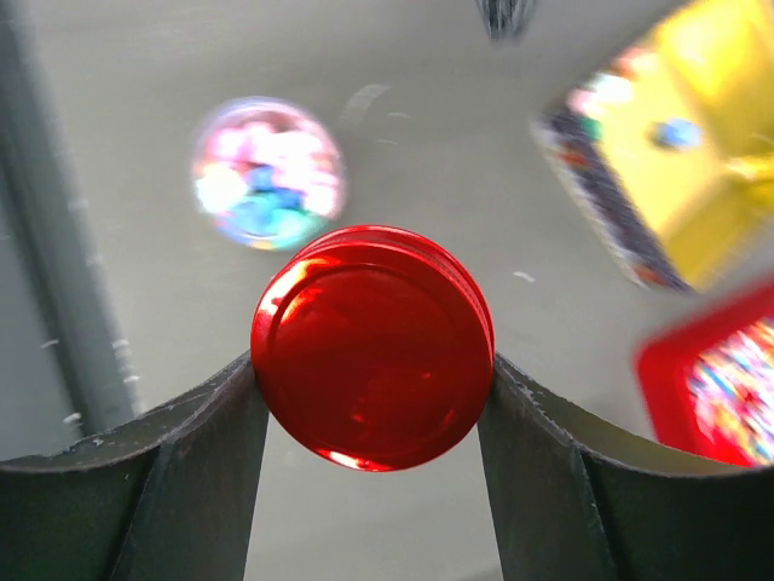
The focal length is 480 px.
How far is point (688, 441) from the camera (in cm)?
36.5
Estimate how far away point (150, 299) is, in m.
0.322
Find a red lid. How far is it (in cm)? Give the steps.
Pixel: (371, 347)
Edge pixels: (373, 226), (373, 470)
Apparent size = 470 - 226 = 244 px
True size ≈ 6.4 cm
Depth = focal length * true size / apparent size = 480 * 6.4 / 244 = 12.6 cm
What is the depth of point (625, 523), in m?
0.058
